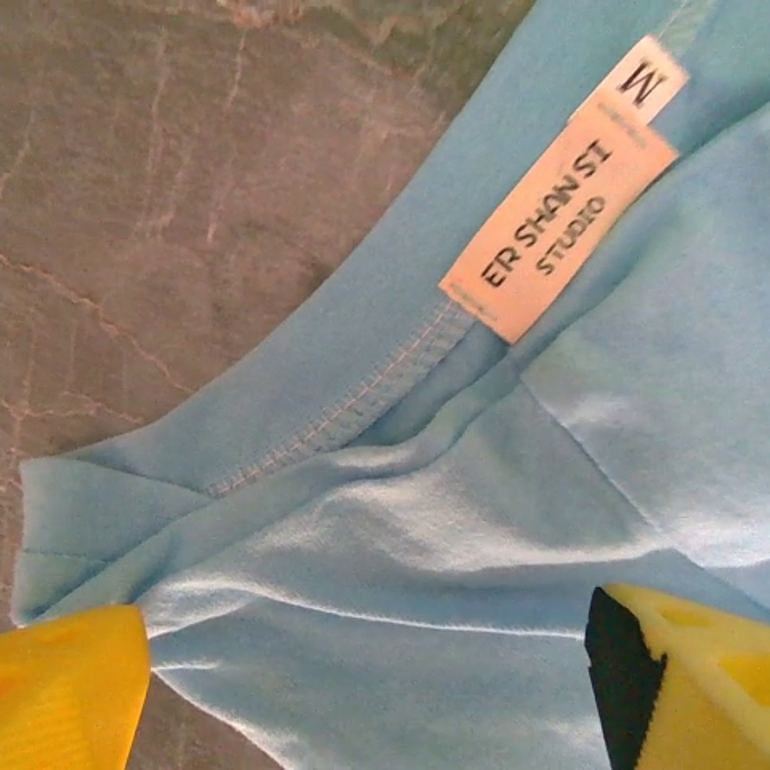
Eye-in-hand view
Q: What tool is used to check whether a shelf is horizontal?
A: A spirit level
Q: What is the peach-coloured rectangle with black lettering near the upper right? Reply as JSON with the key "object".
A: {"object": "clothing brand label"}
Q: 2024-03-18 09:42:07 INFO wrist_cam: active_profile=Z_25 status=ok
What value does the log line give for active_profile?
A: The active_profile value is Z_25.
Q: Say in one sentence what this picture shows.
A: A light blue garment with a brand label and a size M tag at its neckline lies on a brownish-grey surface, with two yellow gripper fingers at the bottom of the view.
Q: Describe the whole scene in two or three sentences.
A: A soft, light blue piece of clothing is spread in folds over a brownish-grey surface with pale, vein-like lines. Its neckline runs diagonally across the view, with a peach label reading ER SHAN SI STUDIO and a smaller tag marked M. Two yellow gripper fingers show at the bottom left and bottom right, the right one with a black edge.
Q: I need to center on the neck label seen at 557,241. Shift left or right?
A: The neck label seen at 557,241 lies to the gripper's right.
